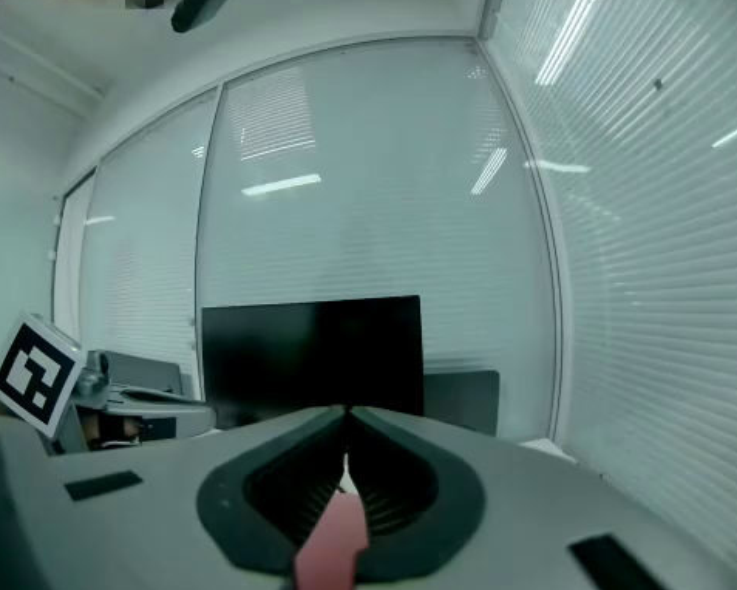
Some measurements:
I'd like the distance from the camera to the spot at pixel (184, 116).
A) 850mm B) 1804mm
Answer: A
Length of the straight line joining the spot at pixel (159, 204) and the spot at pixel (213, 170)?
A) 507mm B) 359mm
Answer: B
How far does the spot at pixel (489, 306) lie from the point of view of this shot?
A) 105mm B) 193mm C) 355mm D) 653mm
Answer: D
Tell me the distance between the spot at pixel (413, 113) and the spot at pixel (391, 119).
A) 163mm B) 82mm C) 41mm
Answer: B
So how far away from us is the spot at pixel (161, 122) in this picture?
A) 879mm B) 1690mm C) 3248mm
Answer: A
